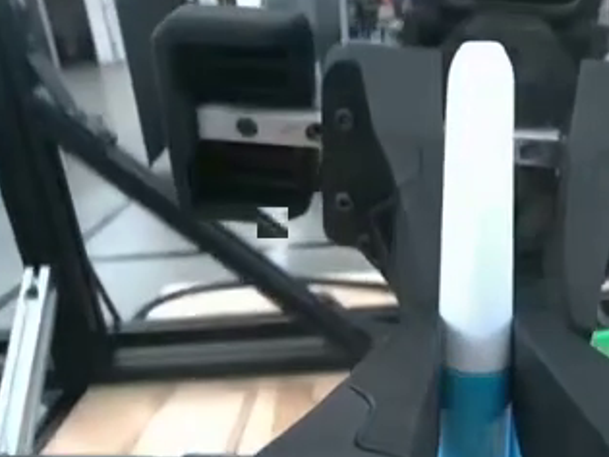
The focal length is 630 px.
Distance of the surface at (221, 97) from the lens? (in millimeters) Digits only. 187
Estimate how far from the lens the surface at (416, 432) is. (in millimeters) Digits only. 63
In this picture, how far from the camera is the surface at (420, 190)? (in millimeters) Digits only. 132
